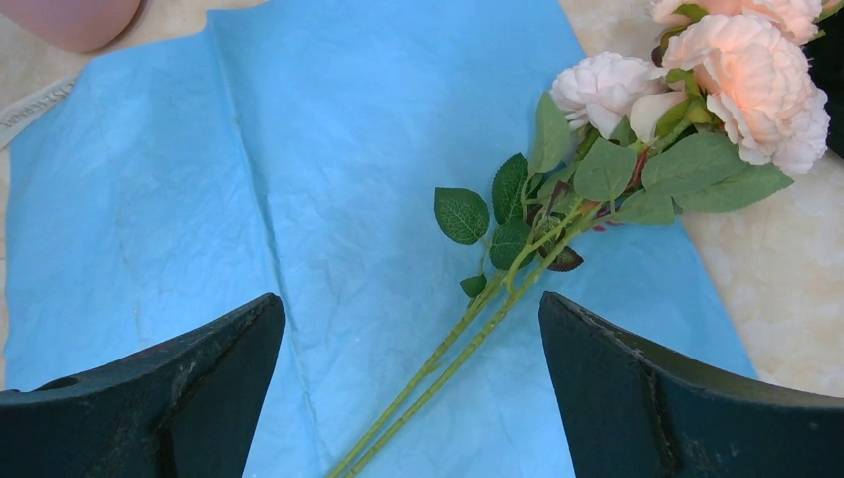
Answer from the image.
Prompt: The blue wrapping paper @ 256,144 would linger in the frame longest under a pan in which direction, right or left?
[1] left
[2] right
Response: [1]

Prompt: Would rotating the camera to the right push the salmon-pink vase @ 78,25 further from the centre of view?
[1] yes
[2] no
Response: [1]

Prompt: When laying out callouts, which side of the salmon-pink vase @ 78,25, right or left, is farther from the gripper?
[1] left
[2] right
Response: [1]

